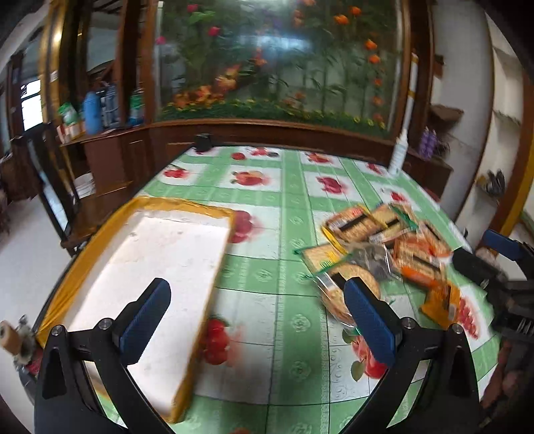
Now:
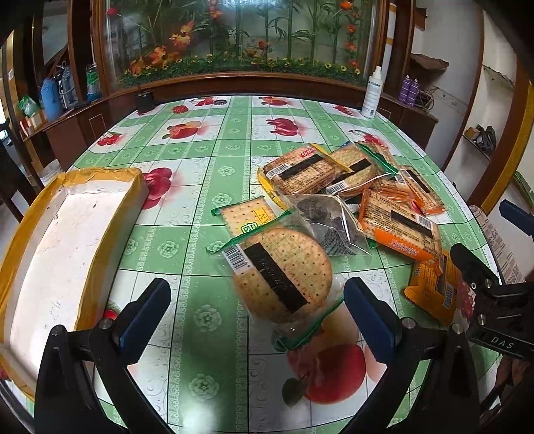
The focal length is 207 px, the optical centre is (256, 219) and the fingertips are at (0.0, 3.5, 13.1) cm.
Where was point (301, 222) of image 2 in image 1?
[360, 261]
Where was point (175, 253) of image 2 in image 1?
[270, 279]
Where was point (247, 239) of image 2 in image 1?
[331, 270]
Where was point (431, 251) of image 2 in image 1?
[439, 281]
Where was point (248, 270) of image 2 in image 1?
[334, 288]
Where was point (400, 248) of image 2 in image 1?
[418, 279]
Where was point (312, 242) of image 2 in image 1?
[367, 273]
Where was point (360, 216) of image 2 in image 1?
[394, 258]
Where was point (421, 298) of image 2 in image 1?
[432, 313]
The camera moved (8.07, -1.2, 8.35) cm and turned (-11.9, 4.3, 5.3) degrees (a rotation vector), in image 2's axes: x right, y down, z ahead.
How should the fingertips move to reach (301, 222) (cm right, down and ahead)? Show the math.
In image 1: (360, 261)
Lens distortion: too large to triangulate
Depth: about 17.0 cm
Right of the camera = (x - centre x) * depth / focal length = (301 - 256) * 17.0 / 207 = 3.7 cm
Down from the camera = (y - centre y) * depth / focal length = (222 - 219) * 17.0 / 207 = 0.2 cm
From the fingertips = (right, down, depth) - fingertips = (3.7, 0.2, 17.0) - (0.0, 3.5, 13.1) = (3.7, -3.3, 3.9) cm
Between the fingers? no
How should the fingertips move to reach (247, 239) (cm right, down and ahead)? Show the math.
In image 1: (331, 270)
Lens distortion: too large to triangulate
Depth: about 16.0 cm
Right of the camera = (x - centre x) * depth / focal length = (247 - 256) * 16.0 / 207 = -0.7 cm
Down from the camera = (y - centre y) * depth / focal length = (239 - 219) * 16.0 / 207 = 1.5 cm
From the fingertips = (right, down, depth) - fingertips = (-0.7, 1.5, 16.0) - (0.0, 3.5, 13.1) = (-0.7, -2.0, 2.9) cm
Between the fingers? no
